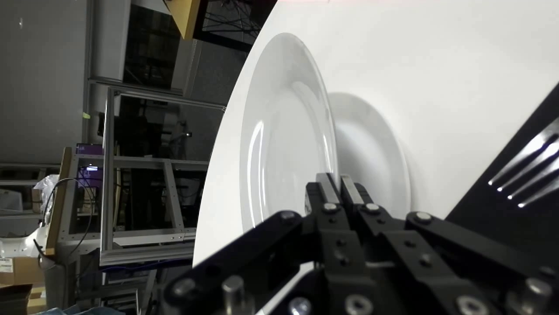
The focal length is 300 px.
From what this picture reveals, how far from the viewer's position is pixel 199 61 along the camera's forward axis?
353.2 centimetres

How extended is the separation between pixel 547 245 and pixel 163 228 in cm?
229.7

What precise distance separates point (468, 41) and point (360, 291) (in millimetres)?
196

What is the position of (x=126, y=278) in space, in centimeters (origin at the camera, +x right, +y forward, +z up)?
(-214.9, 434.0, -176.9)

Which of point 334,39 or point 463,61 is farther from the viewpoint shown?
point 334,39

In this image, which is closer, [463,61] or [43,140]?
[463,61]

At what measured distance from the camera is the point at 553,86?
158 millimetres

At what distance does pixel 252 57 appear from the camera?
1.608ft

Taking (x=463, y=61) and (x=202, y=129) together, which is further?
(x=202, y=129)

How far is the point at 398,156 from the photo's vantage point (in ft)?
0.758

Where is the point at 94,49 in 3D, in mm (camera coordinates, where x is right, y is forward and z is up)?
(-2070, 3431, 1234)

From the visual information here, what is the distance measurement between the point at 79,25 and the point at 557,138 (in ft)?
13.326

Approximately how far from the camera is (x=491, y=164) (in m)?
0.179

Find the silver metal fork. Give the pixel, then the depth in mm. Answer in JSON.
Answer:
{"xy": [533, 145], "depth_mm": 160}

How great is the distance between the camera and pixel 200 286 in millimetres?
85

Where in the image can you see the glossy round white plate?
(285, 145)

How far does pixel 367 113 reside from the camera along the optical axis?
0.256 meters

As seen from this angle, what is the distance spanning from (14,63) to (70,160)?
1905 mm

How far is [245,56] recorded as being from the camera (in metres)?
2.410
